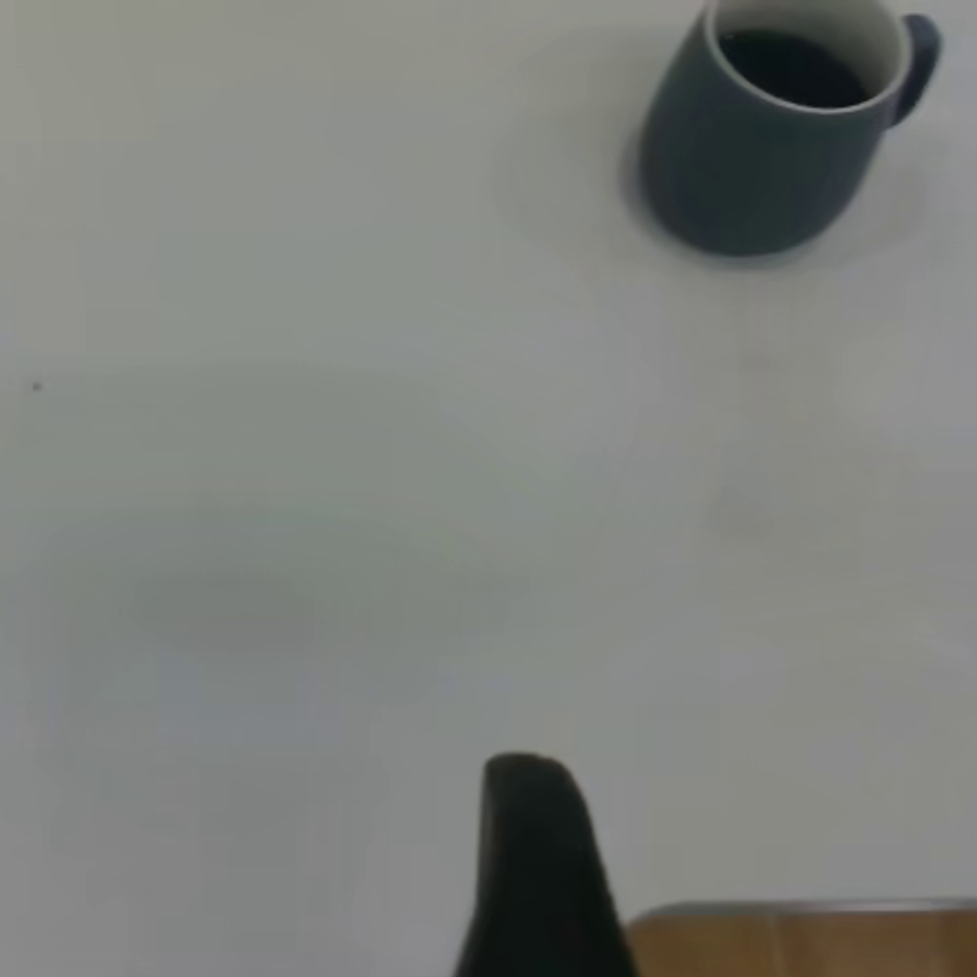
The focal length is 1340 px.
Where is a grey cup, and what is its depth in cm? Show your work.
Position in the image: (749, 166)
Opposite edges: (673, 58), (868, 165)
Size in pixels = √((868 − 673)² + (165 − 58)²) = 222 px
True size ≈ 8.9 cm
Distance = focal length × true size / size in pixels = 1340 × 8.9 / 222 = 53.7 cm
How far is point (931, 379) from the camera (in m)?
0.574
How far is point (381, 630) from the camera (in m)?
0.517
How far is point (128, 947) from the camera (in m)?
0.464
